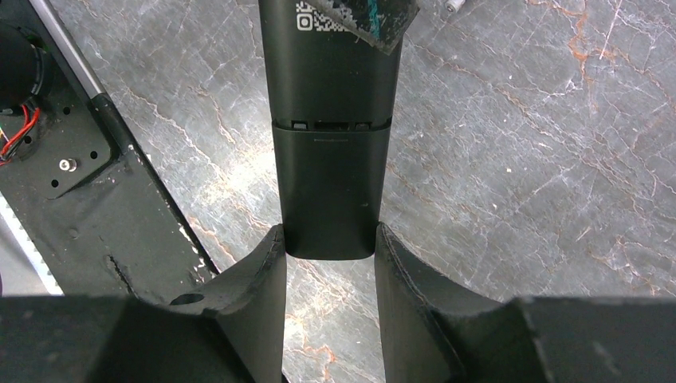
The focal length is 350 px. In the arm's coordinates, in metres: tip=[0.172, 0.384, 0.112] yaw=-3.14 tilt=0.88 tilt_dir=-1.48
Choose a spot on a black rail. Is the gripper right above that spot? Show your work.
Black rail: at (72, 183)
Going straight down, the gripper lands at: (333, 232)
Error right in the image ~ -0.214 m
Error up in the image ~ 0.022 m
Image right, in the arm's axes = (cos(yaw), sin(yaw)) = (cos(-3.14), sin(-3.14)) = (-1.000, -0.002)
Image up, in the arm's axes = (-sin(yaw), cos(yaw)) = (0.002, -1.000)
Move = error right * image right + error up * image up = -0.214 * (-1.000, -0.002) + 0.022 * (0.002, -1.000) = (0.214, -0.022) m
Target = tip + move = (0.172, 0.384) + (0.214, -0.022) = (0.386, 0.362) m
Distance to move = sqrt(0.214**2 + (-0.022)**2) = 0.215 m
Lined up (within 0.02 m)? 0.215 >= 0.02, so no
